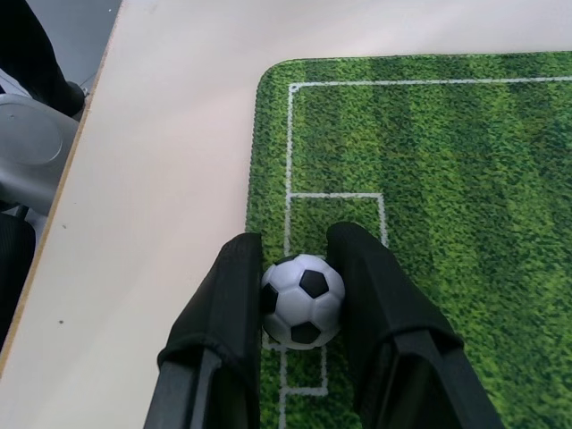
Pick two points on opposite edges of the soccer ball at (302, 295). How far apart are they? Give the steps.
Actual size ≈ 2.2 cm
Edges: (302, 254), (302, 349)
Size in the image = 349 - 254 = 95 px
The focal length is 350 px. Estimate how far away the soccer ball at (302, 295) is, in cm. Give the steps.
Depth = focal length · actual size / size in the image = 350 · 2.2 / 95 = 8.1 cm
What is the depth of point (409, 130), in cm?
11.9
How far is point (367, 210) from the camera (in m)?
0.11
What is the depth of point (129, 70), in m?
0.15
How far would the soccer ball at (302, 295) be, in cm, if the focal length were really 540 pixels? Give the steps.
Depth = focal length · actual size / size in the image = 540 · 2.2 / 95 = 12.5 cm
